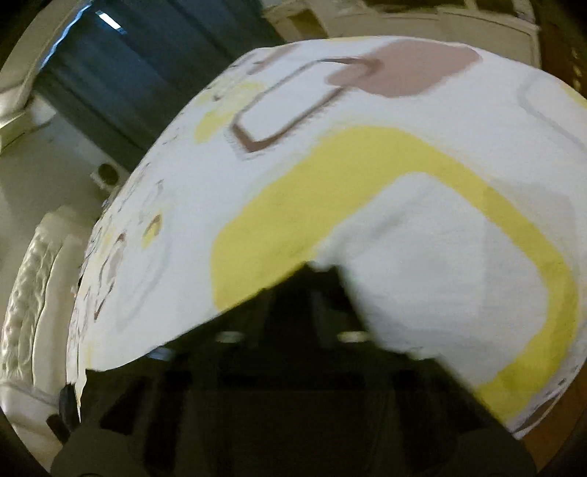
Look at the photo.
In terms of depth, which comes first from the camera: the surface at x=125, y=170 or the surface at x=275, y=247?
The surface at x=275, y=247
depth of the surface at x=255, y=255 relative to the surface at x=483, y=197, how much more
8 cm
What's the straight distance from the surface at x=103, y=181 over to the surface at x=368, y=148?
305 cm
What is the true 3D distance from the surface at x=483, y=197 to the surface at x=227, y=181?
27 cm
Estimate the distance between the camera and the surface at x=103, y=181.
196 cm
